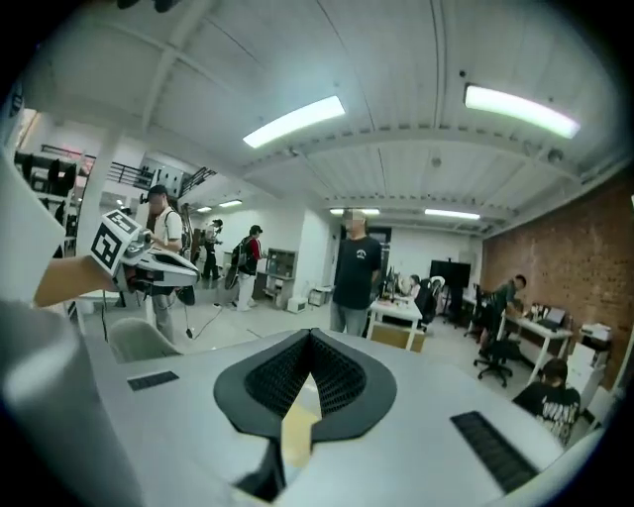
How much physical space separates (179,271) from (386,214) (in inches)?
168.04

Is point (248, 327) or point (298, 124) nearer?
point (298, 124)

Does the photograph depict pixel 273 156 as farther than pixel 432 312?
Yes

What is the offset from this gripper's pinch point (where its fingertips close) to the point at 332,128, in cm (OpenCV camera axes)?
(22.2, -163.9, 141.7)

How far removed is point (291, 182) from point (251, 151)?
45.42 inches

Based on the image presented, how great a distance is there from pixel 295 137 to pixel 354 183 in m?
1.529

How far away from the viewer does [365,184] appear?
2.794 metres

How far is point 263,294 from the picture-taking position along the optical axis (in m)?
3.588

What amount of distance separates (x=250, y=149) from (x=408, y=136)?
7.410 ft

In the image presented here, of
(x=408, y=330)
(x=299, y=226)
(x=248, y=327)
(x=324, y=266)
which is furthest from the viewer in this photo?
(x=324, y=266)

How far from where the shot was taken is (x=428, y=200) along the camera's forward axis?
269.6cm

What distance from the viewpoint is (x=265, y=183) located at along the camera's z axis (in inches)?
123.09

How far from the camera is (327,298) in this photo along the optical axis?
13.020 ft

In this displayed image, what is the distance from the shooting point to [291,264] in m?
3.250

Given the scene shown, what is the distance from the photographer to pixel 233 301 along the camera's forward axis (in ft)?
9.566

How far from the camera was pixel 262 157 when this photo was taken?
2.240 metres

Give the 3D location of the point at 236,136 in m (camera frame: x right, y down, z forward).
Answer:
(-1.145, -1.745, 1.689)

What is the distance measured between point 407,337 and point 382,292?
78.6 centimetres

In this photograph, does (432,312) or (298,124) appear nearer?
(298,124)

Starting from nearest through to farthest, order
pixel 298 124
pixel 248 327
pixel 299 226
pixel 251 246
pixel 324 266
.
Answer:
pixel 298 124, pixel 248 327, pixel 251 246, pixel 299 226, pixel 324 266

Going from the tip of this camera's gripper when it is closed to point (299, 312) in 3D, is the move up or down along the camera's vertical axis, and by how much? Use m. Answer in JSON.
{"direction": "down", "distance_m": 1.154}

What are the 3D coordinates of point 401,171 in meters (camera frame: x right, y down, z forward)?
(1.448, -1.408, 2.111)

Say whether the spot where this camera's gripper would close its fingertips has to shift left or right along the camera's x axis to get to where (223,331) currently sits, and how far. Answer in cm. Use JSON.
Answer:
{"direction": "left", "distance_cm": 131.9}

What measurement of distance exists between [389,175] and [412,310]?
221.2cm

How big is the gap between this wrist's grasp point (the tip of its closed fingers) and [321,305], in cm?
382.0

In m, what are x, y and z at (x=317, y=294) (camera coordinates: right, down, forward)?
(0.061, 0.966, 3.658)

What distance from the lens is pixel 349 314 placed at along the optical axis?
52.97 inches
